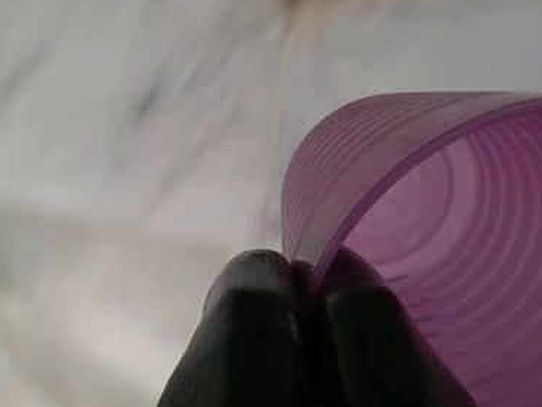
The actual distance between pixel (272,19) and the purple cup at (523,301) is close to 67.5 cm.
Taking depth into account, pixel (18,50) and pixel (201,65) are 26.0 cm apart.
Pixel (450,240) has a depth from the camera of 17.0 cm.
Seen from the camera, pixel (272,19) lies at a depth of 77.0 cm.
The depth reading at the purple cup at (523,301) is 14.9 cm.
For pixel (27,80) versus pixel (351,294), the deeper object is pixel (27,80).
